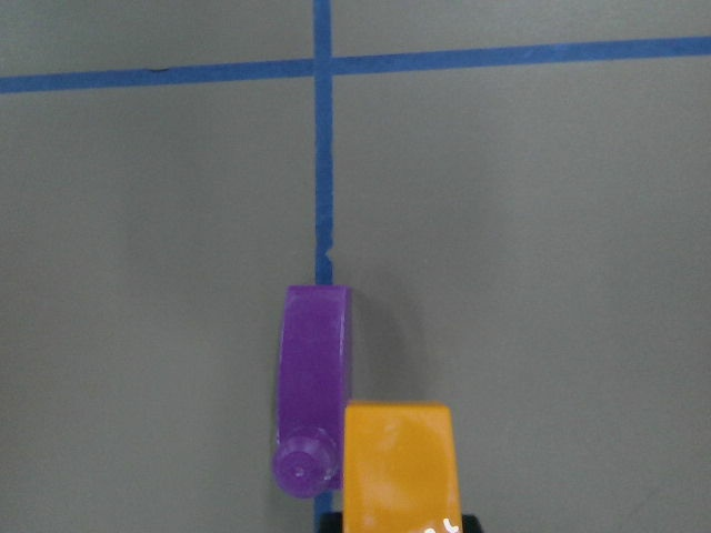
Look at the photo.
- depth of the spot at pixel <270, 17>: 0.287 metres
- the spot at pixel <483, 352> distance from viewpoint: 0.267 metres
- the spot at pixel <614, 344> depth value: 0.259 metres
- the spot at pixel <93, 247> range from camera: 0.294 metres
- distance from camera to the spot at pixel <48, 124>: 0.301 metres
- viewer distance to the spot at pixel <686, 71>: 0.261 metres
